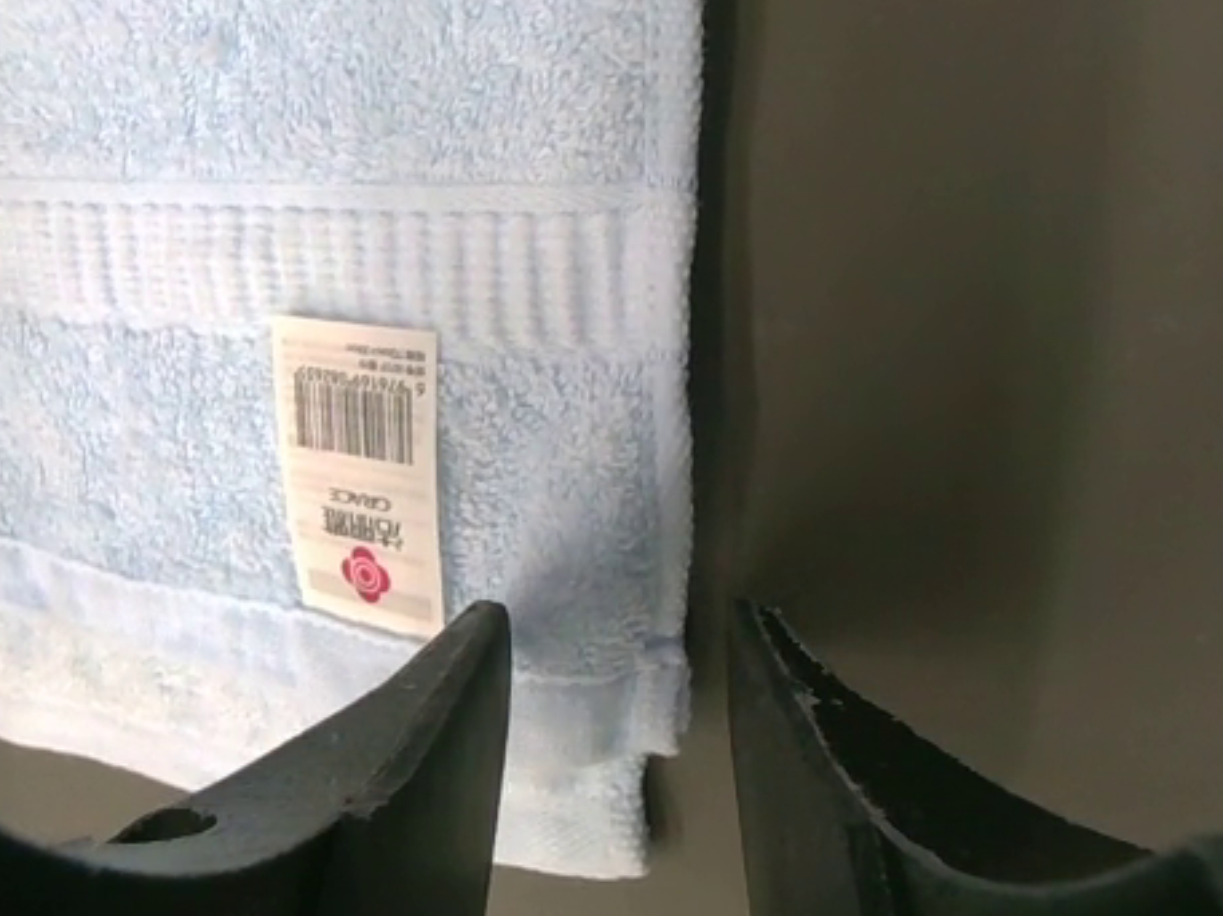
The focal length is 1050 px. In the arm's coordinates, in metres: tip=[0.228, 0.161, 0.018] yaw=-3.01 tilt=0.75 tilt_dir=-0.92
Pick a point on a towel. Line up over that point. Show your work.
Towel: at (143, 95)
Where the gripper would land: (632, 612)
Error right in the picture ≈ -0.081 m
Error up in the picture ≈ 0.073 m
Picture right, in the arm's axes = (cos(yaw), sin(yaw)) = (cos(-3.01), sin(-3.01)) = (-0.991, -0.131)
Picture up, in the arm's axes = (-sin(yaw), cos(yaw)) = (0.131, -0.991)
Move = error right × picture right + error up × picture up = -0.081 × (-0.991, -0.131) + 0.073 × (0.131, -0.991) = (0.090, -0.062) m
New position = tip + move = (0.228, 0.161) + (0.090, -0.062) = (0.318, 0.099) m
Distance to move = √(0.090² + (-0.062)²) = 0.109 m
Already lined up (within 0.02 m)? 0.109 ≥ 0.02, so no
